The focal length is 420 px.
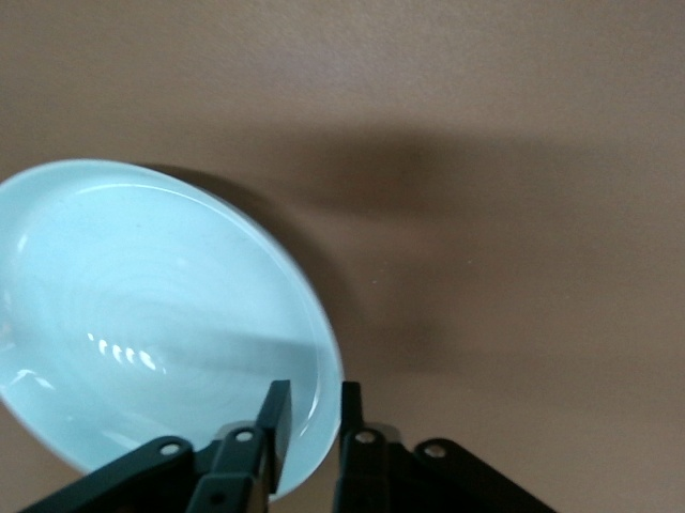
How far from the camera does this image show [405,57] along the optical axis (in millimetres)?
153

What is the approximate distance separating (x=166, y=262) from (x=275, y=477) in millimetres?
99

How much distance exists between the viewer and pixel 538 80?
6.01 inches

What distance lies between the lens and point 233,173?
6.86 inches

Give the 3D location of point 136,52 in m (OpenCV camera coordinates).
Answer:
(-0.081, -0.080, 0.160)

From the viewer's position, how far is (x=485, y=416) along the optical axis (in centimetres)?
21.0

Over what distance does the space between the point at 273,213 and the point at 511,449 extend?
173mm

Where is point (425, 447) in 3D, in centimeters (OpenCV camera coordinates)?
(2.2, 5.1, 11.1)

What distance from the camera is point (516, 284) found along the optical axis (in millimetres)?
183

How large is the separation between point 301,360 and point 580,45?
164 mm

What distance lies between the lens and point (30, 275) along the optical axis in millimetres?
187

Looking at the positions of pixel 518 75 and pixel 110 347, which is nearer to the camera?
pixel 518 75

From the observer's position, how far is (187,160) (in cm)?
17.4

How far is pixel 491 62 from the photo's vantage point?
152 mm

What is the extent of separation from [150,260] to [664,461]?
0.271 meters

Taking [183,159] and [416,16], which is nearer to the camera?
[416,16]

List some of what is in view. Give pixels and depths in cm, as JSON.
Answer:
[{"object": "plate", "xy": [138, 311], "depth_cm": 18.9}]
